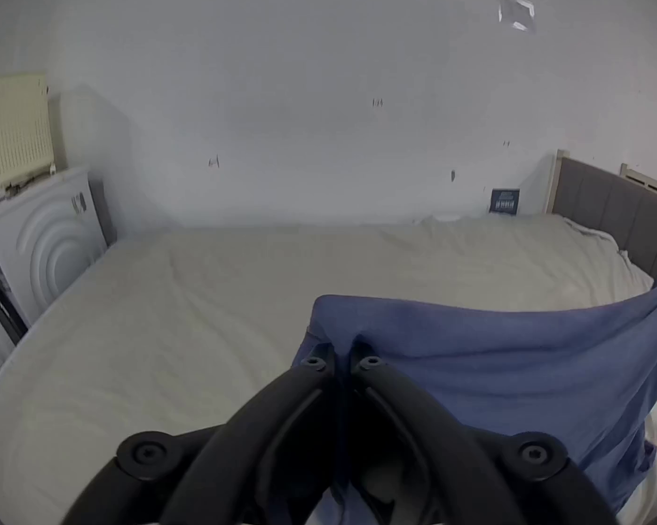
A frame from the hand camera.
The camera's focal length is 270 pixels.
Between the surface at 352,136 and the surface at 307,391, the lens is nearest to the surface at 307,391.
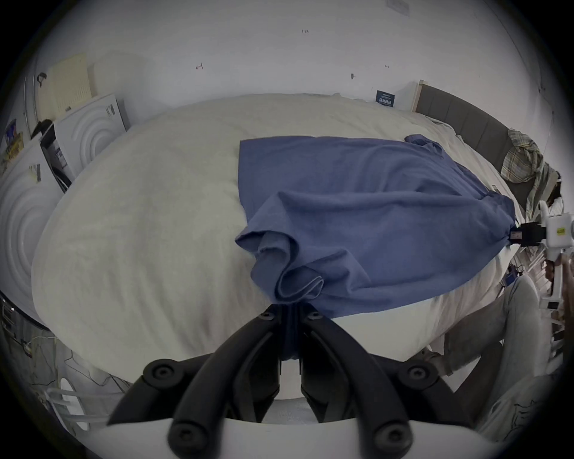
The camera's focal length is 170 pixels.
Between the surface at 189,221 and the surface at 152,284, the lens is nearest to the surface at 152,284.
